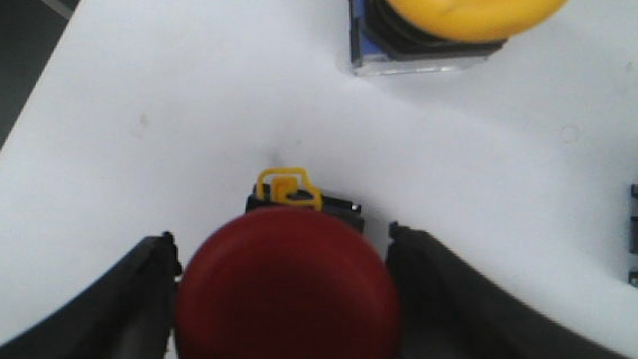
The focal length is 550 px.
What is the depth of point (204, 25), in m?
0.170
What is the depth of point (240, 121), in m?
0.168
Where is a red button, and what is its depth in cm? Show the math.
Location: (287, 298)
Edge pixels: (178, 302), (399, 334)
Apparent span = √((399 − 178)² + (334 − 302)²) = 223 px
True span ≈ 3.7 cm
Depth = focal length × true span / apparent span = 550 × 3.7 / 223 = 9.1 cm
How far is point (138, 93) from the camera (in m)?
0.170
